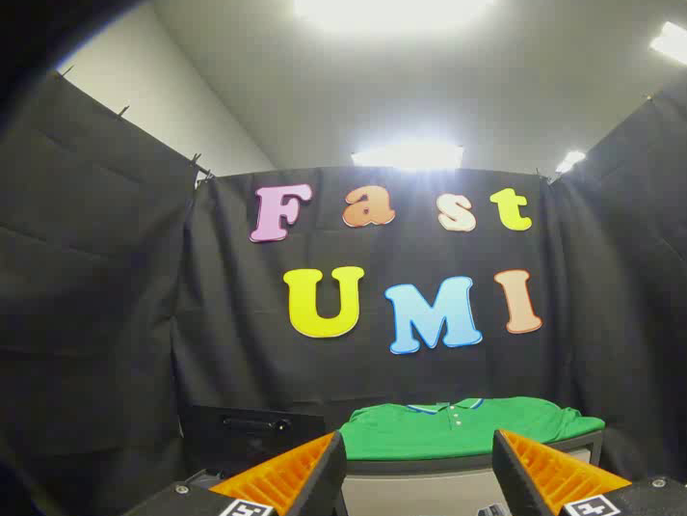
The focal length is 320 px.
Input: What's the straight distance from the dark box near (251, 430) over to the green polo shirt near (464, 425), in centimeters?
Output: 45.4
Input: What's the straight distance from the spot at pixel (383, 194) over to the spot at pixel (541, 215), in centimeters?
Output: 75.4
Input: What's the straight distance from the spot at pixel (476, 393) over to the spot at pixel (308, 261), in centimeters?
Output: 88.0
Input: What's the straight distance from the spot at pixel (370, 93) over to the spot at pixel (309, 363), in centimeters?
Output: 239.6
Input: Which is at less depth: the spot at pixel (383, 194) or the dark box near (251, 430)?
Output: dark box near (251, 430)
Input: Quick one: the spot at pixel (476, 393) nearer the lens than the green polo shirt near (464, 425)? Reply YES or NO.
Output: NO
